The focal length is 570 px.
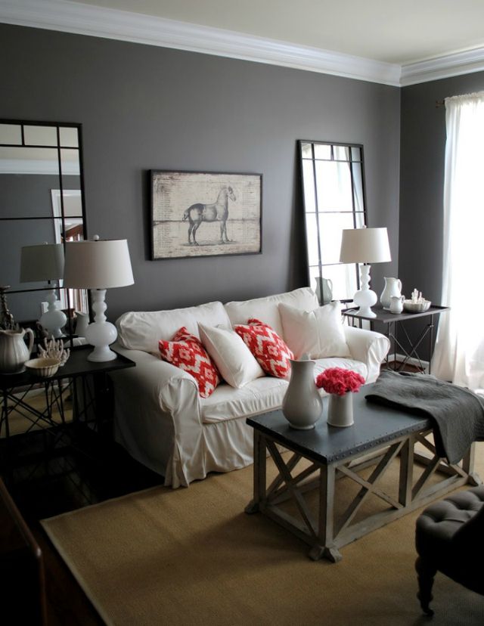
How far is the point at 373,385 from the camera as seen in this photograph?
128 inches

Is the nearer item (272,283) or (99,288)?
(99,288)

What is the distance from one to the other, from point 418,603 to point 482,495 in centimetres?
51

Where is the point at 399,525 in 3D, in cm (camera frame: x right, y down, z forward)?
(77, 104, 279)

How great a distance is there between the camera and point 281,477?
112 inches

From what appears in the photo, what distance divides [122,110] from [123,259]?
3.86 feet

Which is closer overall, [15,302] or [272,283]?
[15,302]

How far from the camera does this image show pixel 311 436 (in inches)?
104

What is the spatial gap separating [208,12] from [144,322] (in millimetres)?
2042

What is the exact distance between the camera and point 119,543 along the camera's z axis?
2.66 metres

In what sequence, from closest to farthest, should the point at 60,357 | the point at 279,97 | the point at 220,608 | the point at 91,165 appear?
the point at 220,608 < the point at 60,357 < the point at 91,165 < the point at 279,97

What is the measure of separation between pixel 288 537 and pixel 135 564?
719 mm

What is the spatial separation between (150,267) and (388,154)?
8.68 feet

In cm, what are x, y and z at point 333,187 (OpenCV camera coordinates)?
(78, -108, 490)

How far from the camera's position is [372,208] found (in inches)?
207

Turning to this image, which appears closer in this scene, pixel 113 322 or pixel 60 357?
pixel 60 357

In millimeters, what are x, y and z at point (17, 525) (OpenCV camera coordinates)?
(-555, 527, 1409)

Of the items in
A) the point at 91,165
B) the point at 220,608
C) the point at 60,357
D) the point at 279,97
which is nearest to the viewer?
the point at 220,608

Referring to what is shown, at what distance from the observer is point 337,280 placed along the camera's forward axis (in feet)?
16.3

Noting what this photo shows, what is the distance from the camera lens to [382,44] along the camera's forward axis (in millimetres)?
4500

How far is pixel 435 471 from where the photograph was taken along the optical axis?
3258 millimetres

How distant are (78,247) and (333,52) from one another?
2.85 meters

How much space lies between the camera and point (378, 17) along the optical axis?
3869 millimetres
